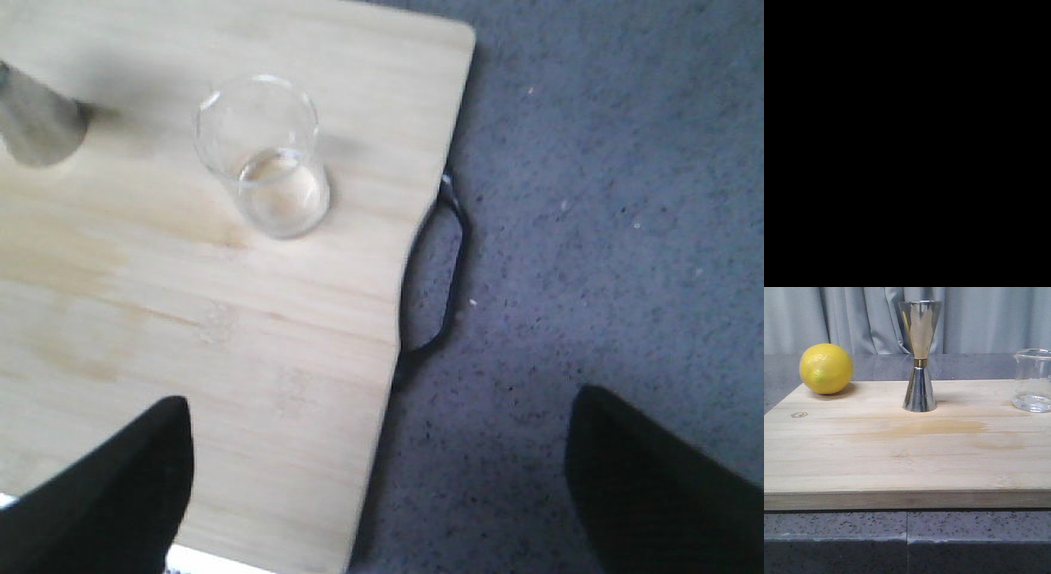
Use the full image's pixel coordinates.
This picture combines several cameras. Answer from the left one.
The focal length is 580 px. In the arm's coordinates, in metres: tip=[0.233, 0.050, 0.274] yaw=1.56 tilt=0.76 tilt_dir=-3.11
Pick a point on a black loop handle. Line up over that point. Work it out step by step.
Black loop handle: pixel (436, 275)
Going straight down, the gripper lands at: (408, 482)
Gap right in the image ≈ 0.019 m
Gap up in the image ≈ 0.095 m
Image right, in the arm's axes = (cos(yaw), sin(yaw)) = (cos(1.56), sin(1.56)) = (0.011, 1.000)
Image up, in the arm's axes = (-sin(yaw), cos(yaw)) = (-1.000, 0.011)
Move = gap right * image right + gap up * image up = 0.019 * (0.011, 1.000) + 0.095 * (-1.000, 0.011) = (-0.095, 0.020) m
Target = tip + move = (0.233, 0.050) + (-0.095, 0.020) = (0.138, 0.070) m
Length of the move = sqrt((-0.095)^2 + 0.020^2) = 0.097 m
Lined up to begin with (within 0.02 m)? 0.097 >= 0.02, so no
